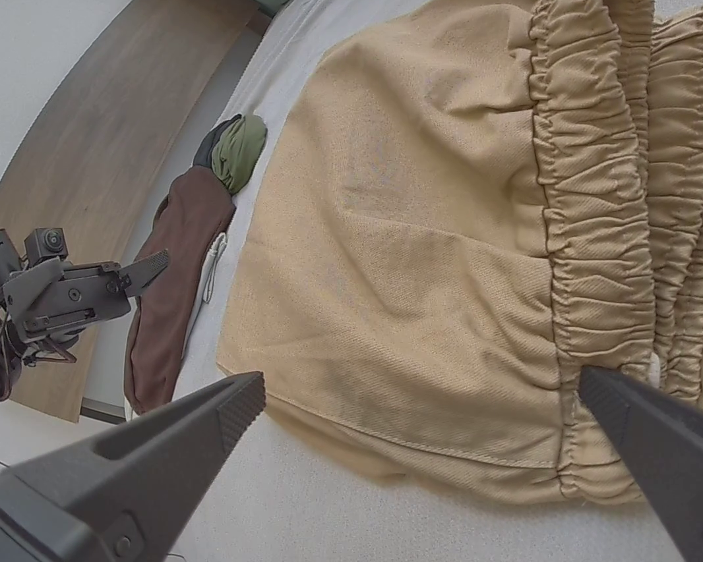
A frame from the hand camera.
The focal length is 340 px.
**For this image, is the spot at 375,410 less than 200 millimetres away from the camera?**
yes

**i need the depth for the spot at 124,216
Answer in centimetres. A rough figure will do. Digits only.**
85

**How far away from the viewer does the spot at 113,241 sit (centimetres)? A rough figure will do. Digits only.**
84

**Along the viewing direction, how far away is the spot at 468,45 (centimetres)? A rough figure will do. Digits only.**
10

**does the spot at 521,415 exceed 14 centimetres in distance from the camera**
no

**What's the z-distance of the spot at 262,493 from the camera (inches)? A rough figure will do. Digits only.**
8

